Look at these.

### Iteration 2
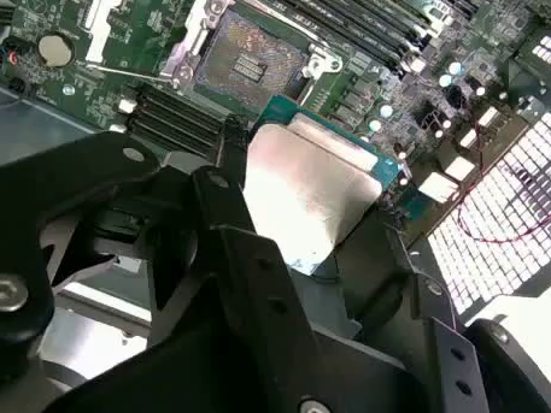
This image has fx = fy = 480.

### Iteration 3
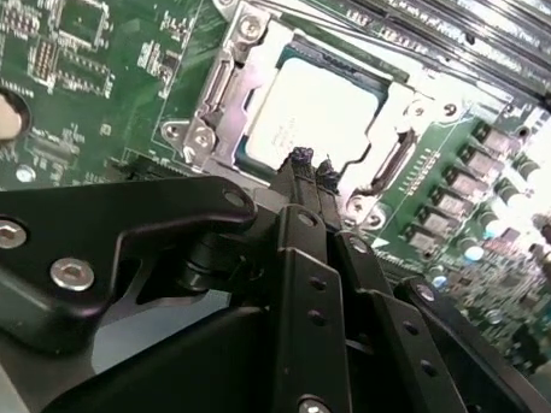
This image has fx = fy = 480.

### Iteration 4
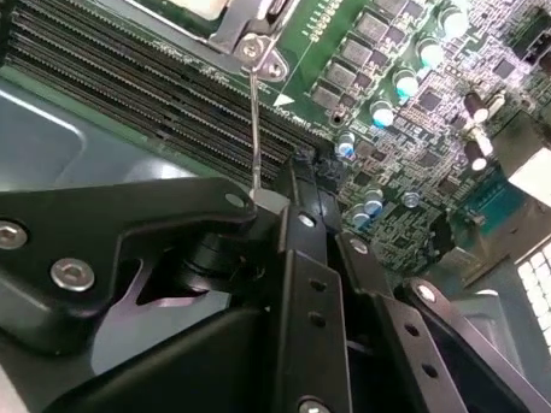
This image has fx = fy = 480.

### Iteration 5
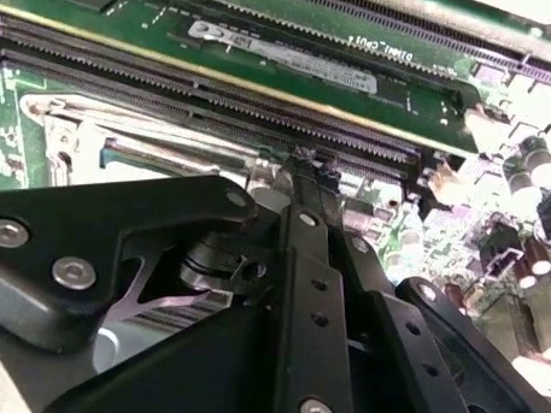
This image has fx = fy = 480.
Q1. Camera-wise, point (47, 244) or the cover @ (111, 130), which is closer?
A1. I'd say point (47, 244).

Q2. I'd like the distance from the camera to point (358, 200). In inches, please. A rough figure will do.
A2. Estimated at 7in.

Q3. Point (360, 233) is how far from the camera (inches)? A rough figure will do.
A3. It's about 7in away.

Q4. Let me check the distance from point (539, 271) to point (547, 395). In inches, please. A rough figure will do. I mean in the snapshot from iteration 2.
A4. roughly 7in

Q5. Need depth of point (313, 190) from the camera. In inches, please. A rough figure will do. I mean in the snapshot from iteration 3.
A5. Approximately 6in.

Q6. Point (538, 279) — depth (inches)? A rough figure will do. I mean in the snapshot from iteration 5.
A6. It's about 7in away.

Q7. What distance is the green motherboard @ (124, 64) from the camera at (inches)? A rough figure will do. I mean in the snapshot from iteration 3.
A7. Around 7in.

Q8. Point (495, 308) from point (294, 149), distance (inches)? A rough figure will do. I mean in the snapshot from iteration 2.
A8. Looks like 7in.

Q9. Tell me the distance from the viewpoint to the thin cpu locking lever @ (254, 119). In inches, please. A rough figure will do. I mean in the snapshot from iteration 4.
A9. I'd estimate 8in.

